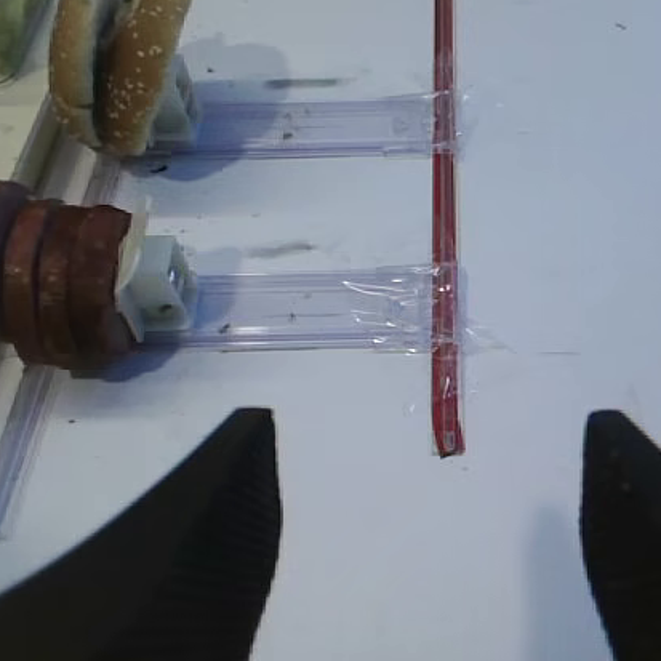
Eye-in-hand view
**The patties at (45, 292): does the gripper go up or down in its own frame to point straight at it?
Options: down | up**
down

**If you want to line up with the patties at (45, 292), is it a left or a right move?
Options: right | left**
left

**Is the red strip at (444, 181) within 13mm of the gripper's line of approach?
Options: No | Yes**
No

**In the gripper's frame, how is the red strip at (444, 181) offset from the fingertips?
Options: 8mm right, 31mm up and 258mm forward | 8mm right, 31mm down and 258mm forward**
8mm right, 31mm down and 258mm forward

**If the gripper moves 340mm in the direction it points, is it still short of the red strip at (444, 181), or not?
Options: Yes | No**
No

